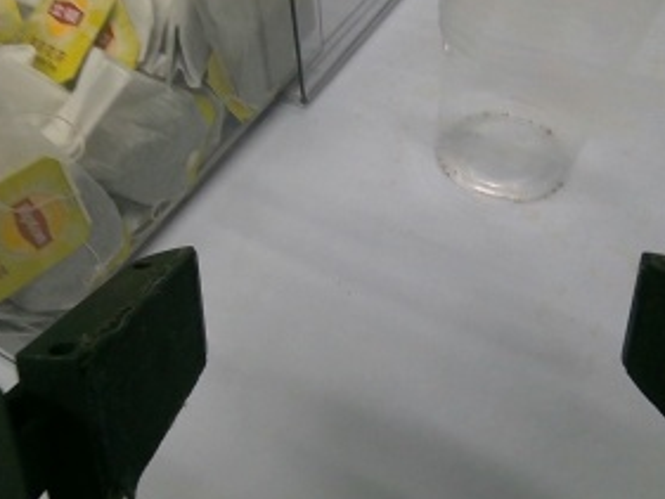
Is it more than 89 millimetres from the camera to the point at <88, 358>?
No
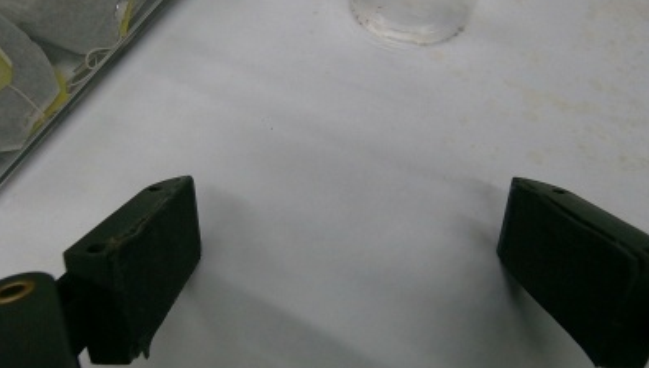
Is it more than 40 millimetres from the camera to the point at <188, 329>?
Yes
